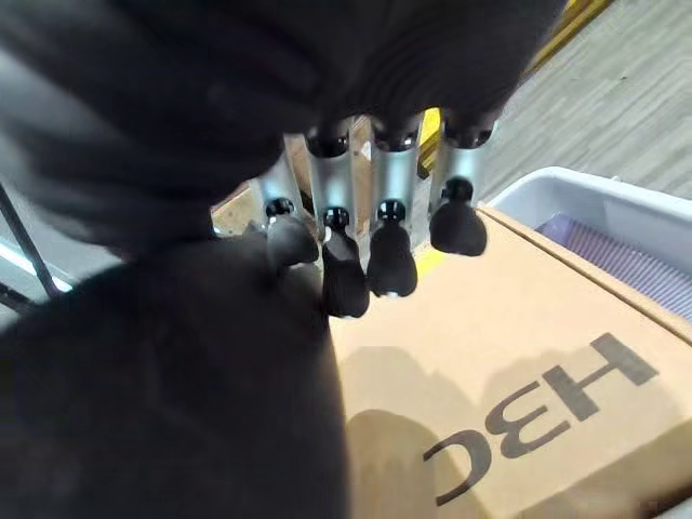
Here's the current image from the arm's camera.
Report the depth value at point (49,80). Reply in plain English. Roughly 1.9 inches.
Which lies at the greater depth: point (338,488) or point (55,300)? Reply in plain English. Point (338,488).
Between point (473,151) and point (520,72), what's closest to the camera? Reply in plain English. That's point (520,72).
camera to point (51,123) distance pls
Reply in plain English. It's roughly 2.1 inches from the lens.
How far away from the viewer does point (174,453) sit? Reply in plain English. Maybe 2.7 inches.
